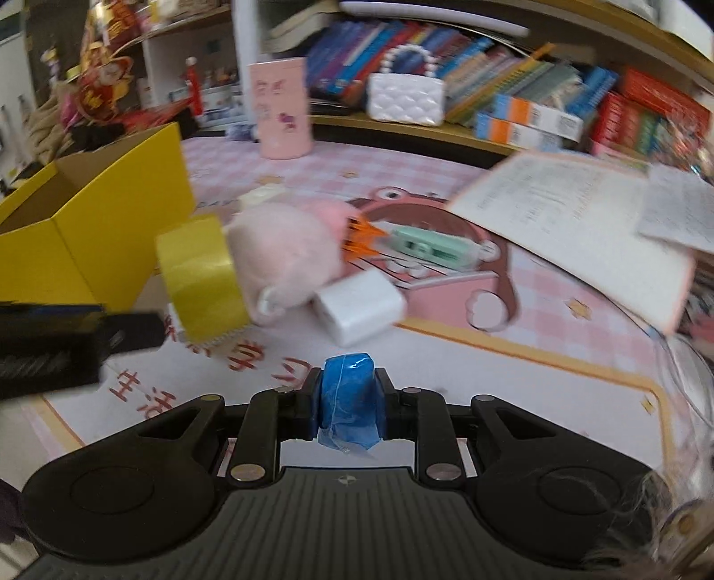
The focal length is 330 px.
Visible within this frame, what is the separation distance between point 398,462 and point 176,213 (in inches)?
13.54

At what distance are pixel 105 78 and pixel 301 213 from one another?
3.017ft

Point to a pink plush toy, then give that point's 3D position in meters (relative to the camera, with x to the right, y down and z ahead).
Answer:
[286,254], at (-0.038, -0.027, 0.211)

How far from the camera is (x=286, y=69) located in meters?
0.399

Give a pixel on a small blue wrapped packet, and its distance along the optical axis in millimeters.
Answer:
(348, 402), 117 millimeters

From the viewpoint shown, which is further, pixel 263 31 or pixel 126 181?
pixel 263 31

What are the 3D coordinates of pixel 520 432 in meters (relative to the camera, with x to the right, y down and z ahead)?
(0.045, 0.035, 0.073)

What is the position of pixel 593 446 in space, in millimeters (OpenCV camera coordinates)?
(56, 34, 54)

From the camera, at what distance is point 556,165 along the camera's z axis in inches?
13.84

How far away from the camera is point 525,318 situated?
0.811 ft

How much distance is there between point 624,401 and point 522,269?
161mm

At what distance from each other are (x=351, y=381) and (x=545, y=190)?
34.6 cm

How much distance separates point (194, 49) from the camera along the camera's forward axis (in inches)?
28.59

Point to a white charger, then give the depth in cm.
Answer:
(362, 308), 22.5 cm

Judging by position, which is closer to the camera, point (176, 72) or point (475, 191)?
point (475, 191)

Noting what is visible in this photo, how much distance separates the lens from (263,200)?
28.8 cm

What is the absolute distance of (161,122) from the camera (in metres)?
0.597

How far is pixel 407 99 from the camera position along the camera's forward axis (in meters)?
0.472

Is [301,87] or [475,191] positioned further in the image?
[301,87]

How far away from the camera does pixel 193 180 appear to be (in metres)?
0.463
